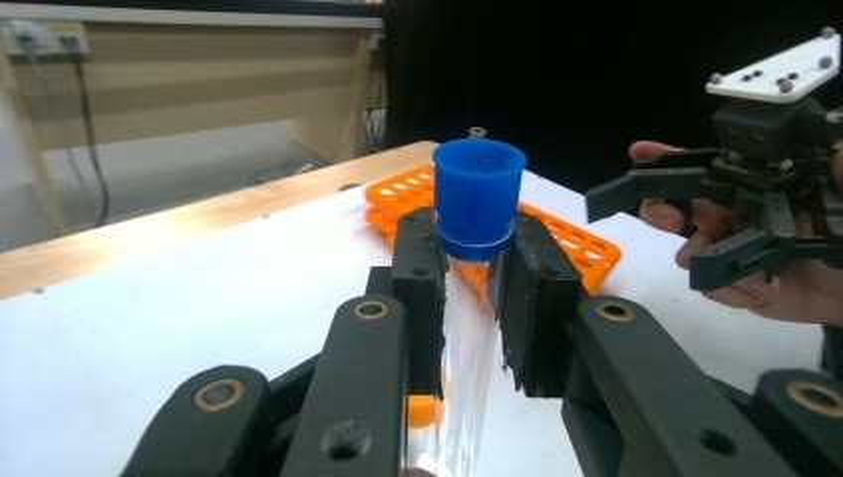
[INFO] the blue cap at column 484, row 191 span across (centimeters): 1.7
